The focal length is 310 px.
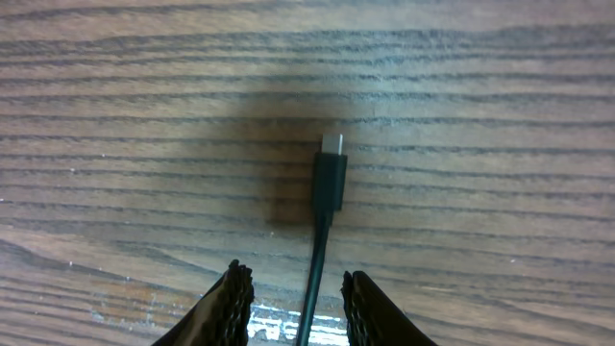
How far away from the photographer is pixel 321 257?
12.1 cm

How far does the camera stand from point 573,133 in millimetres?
113

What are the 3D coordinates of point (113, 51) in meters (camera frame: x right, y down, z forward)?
(-0.071, -0.045, 0.116)

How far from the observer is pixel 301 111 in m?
0.116

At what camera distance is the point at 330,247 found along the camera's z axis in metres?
0.121

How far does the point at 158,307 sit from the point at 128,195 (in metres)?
0.047

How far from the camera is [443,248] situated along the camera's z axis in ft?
0.393

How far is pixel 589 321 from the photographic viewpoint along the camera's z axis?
12.1 cm

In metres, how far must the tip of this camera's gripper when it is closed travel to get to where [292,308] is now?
0.036

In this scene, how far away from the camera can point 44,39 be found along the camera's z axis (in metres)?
0.116

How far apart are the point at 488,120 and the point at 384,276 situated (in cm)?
7.0

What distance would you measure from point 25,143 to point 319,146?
0.115 metres

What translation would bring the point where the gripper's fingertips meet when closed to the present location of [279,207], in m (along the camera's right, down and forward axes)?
(-0.010, -0.021, 0.025)

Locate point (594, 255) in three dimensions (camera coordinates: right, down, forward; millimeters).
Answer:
(111, 32, 118)

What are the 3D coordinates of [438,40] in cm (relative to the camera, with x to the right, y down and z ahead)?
(4.8, -4.7, 11.1)

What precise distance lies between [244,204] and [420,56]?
8.5cm

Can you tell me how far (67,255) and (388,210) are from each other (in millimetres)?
130

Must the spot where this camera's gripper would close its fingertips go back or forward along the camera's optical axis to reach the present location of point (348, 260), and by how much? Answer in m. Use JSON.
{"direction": "forward", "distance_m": 0.027}

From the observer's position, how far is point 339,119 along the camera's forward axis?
0.379 ft

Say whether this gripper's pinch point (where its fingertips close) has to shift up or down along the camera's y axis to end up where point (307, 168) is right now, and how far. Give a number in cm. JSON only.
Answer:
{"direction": "up", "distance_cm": 3.6}

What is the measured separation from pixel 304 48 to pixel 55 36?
0.094m

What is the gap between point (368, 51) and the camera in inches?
4.42
